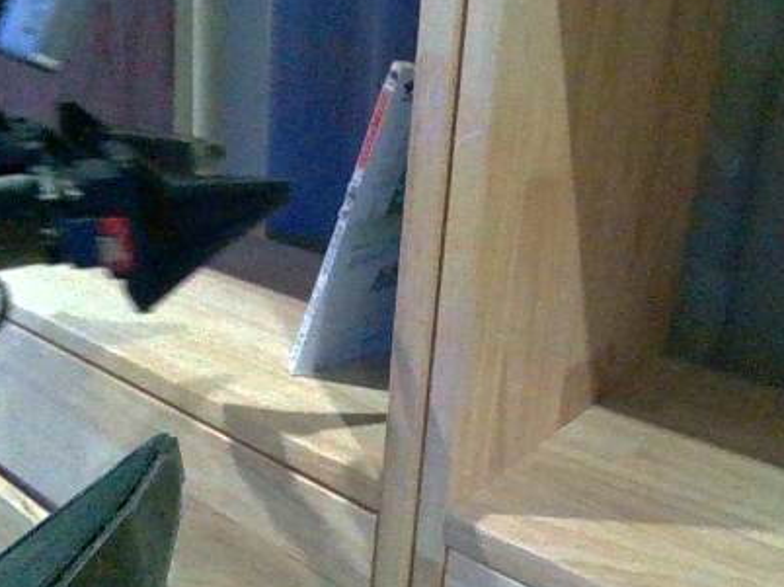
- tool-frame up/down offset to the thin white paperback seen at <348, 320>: 19.2 cm down
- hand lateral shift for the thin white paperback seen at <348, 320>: 6.0 cm to the left
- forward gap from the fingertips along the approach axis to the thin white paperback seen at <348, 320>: 33.7 cm
